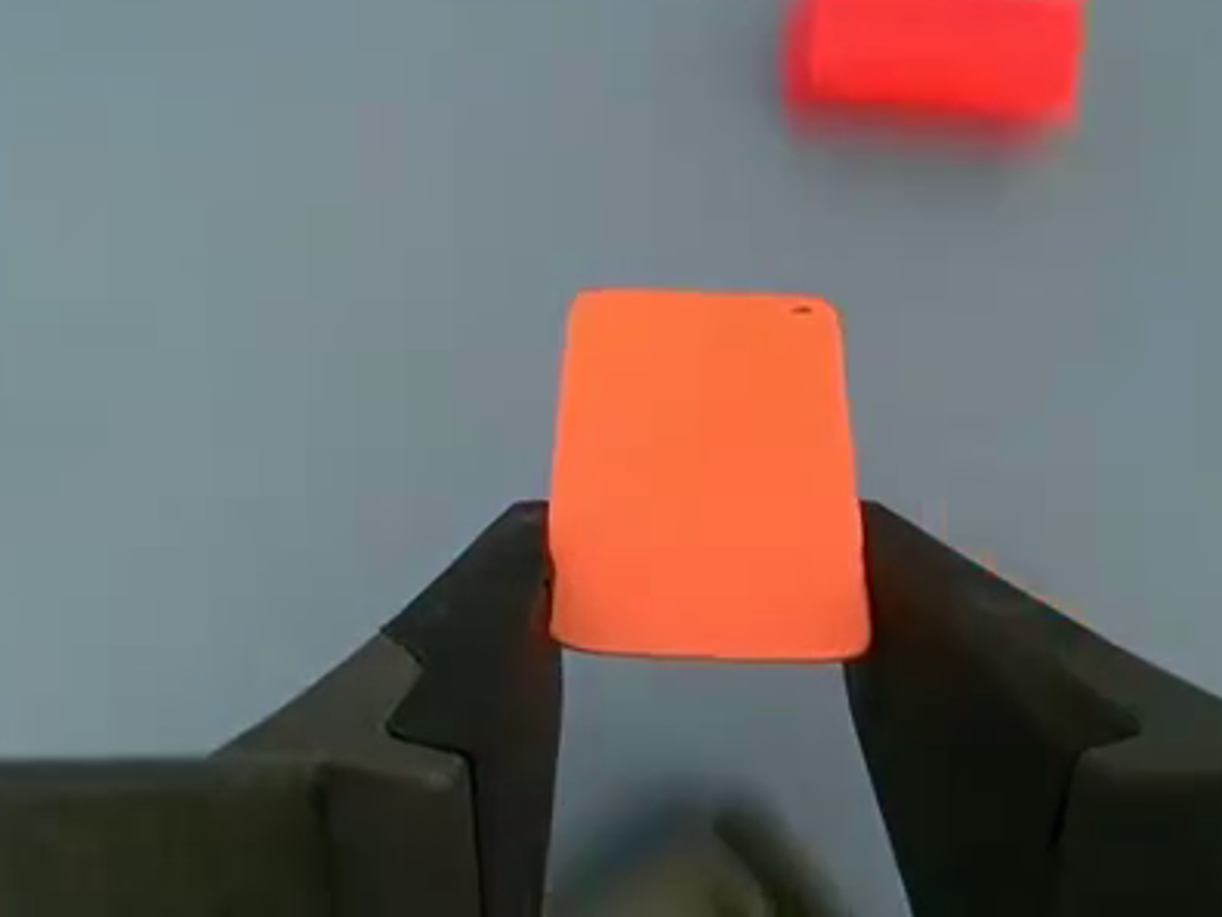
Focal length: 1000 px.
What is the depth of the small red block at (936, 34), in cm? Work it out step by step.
True size ≈ 6.6 cm
Edges: (790, 19), (1081, 49)
Apparent size = √((1081 - 790)² + (49 - 19)²) = 293 px
Distance from the camera = focal length · true size / apparent size = 1000 · 6.6 / 293 = 22.5 cm
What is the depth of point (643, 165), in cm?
24.4
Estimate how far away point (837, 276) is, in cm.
24.7
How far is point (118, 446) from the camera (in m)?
0.232
